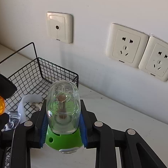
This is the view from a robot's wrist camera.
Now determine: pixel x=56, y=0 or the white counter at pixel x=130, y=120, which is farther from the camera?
the white counter at pixel x=130, y=120

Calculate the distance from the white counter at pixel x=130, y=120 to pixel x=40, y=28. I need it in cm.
39.8 centimetres

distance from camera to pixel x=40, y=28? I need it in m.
0.303 metres

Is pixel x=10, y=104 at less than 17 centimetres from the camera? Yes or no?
no

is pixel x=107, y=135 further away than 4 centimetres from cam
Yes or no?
yes

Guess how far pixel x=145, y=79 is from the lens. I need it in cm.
25.1 centimetres

